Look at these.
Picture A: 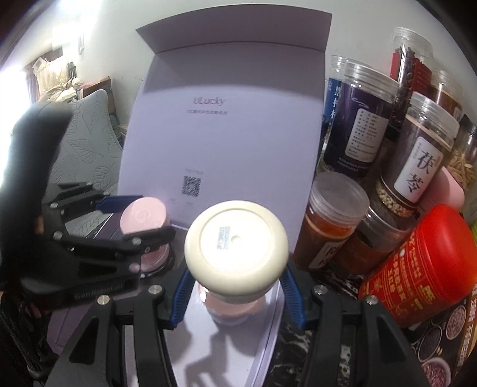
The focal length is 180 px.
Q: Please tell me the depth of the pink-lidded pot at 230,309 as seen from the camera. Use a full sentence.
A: Along the camera's viewing axis, the pink-lidded pot at 230,309 is 128 millimeters out.
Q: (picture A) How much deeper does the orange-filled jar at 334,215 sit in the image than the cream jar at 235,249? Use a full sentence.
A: Relative to the cream jar at 235,249, the orange-filled jar at 334,215 is further back by 54 millimeters.
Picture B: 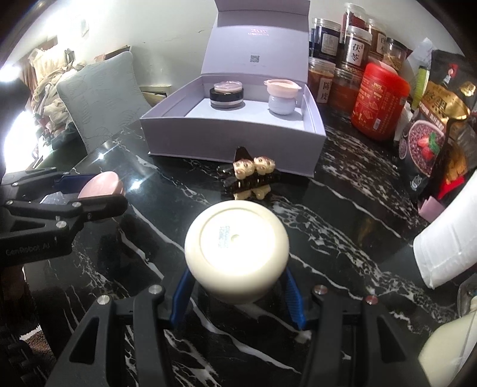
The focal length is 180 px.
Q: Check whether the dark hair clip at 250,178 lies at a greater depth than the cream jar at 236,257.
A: Yes.
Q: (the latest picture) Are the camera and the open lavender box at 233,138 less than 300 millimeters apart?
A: Yes.
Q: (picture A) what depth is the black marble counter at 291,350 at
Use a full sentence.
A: Seen from the camera, the black marble counter at 291,350 lies at a depth of 145 millimeters.
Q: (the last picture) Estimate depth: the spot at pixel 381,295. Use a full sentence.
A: Along the camera's viewing axis, the spot at pixel 381,295 is 117 millimeters out.
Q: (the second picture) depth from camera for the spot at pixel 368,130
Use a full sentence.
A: Along the camera's viewing axis, the spot at pixel 368,130 is 269 millimeters out.
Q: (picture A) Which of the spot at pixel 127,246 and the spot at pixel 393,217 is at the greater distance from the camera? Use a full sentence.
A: Between the spot at pixel 127,246 and the spot at pixel 393,217, the more distant from the lens is the spot at pixel 393,217.
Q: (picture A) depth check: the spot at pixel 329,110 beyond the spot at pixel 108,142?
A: No.
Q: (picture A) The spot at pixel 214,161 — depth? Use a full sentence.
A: From the lens, the spot at pixel 214,161 is about 167 millimeters away.
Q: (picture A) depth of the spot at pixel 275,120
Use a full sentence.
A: The distance from the camera to the spot at pixel 275,120 is 150 millimeters.
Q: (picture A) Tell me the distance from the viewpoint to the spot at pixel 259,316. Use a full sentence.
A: The estimated depth of the spot at pixel 259,316 from the camera is 172 millimeters.
